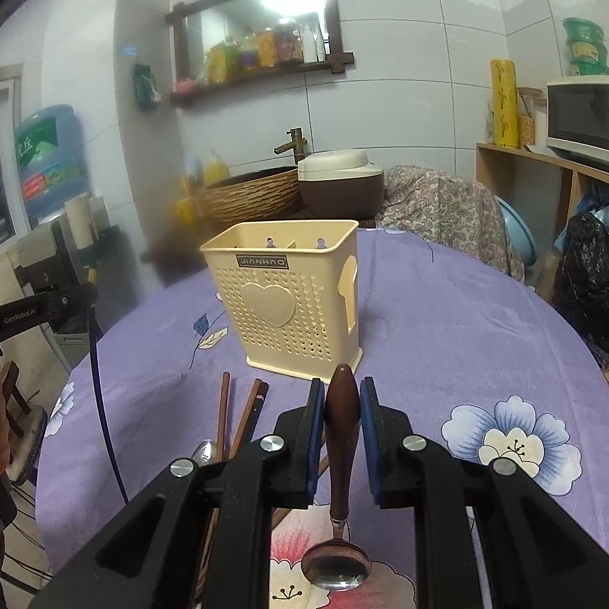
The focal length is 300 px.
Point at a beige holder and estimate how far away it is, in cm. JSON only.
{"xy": [286, 279], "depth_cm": 24.3}
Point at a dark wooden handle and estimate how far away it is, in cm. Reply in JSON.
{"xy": [342, 401], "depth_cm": 11.5}
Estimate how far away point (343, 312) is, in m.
0.262
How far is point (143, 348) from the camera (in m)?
0.386
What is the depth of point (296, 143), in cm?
98.1
